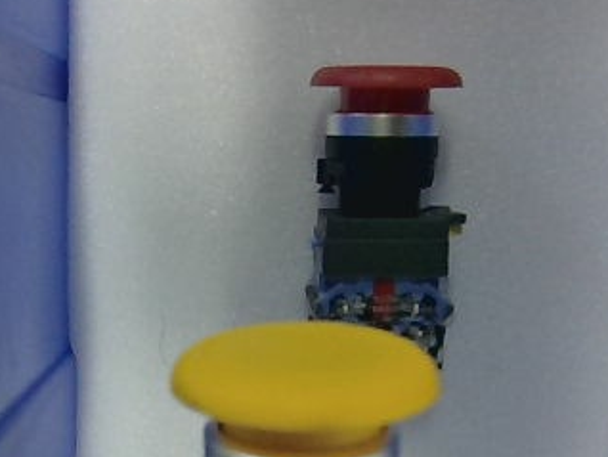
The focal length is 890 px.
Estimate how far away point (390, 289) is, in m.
0.229
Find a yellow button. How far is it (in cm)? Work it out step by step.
Location: (293, 377)
Edge pixels: (174, 372), (440, 381)
Apparent span = √((440 - 174)² + (381 - 372)²) = 266 px
True span ≈ 4.1 cm
Distance from the camera = focal length × true span / apparent span = 890 × 4.1 / 266 = 13.7 cm
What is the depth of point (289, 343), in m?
0.148
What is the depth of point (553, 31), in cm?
24.6
